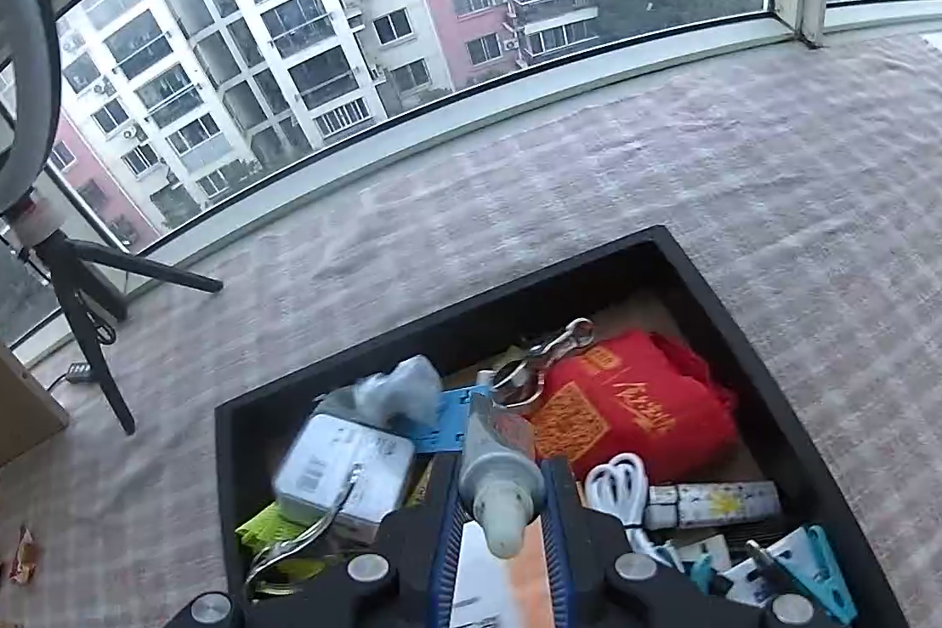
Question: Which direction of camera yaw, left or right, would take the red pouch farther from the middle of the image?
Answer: left

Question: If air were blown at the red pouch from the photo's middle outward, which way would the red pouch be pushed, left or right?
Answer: right

